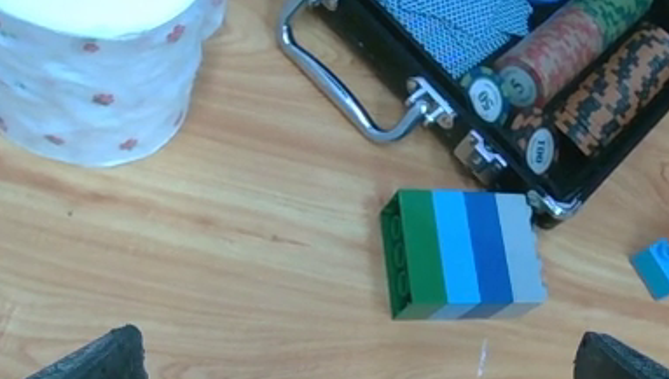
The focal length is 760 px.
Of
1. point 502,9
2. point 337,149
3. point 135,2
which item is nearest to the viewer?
point 135,2

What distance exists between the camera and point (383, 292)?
1.339 ft

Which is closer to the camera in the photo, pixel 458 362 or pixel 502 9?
pixel 458 362

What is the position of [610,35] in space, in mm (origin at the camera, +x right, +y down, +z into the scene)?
(176, -97, 483)

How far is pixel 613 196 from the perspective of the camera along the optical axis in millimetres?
481

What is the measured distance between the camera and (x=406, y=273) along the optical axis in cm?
39.3

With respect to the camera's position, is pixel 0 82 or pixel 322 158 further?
pixel 322 158

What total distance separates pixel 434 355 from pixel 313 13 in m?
0.22

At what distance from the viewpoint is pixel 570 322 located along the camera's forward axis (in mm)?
432

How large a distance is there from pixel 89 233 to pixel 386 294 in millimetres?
156

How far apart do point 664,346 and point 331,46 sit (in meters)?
0.27

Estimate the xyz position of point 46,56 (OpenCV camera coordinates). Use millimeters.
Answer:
(-114, -52, 311)

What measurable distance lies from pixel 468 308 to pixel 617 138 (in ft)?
0.51

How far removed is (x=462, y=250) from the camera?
0.40m

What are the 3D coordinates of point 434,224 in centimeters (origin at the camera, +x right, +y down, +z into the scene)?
(5.3, 1.9, 39.9)

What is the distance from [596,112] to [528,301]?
0.13 metres

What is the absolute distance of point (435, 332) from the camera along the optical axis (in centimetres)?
40.6

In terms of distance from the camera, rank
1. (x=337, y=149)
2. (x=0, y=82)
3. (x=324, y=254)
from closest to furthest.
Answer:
1. (x=0, y=82)
2. (x=324, y=254)
3. (x=337, y=149)

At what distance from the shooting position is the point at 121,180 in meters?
0.40

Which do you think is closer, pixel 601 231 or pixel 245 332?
pixel 245 332

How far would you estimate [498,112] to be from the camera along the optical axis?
0.46 m

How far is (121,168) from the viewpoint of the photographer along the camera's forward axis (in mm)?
398

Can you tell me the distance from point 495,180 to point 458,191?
0.03m
